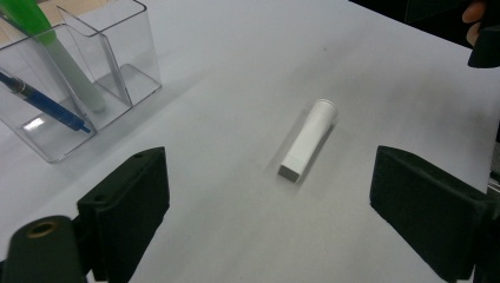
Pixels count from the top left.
How far should the jaws open to grab the white tube seen at (x=322, y=116) (cm)? Round it. Answer in JSON.
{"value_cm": 2}

I need to know which is nearer the camera, the white tube seen at (x=322, y=116) or the blue pen seen at (x=18, y=86). Answer in JSON.
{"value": "blue pen"}

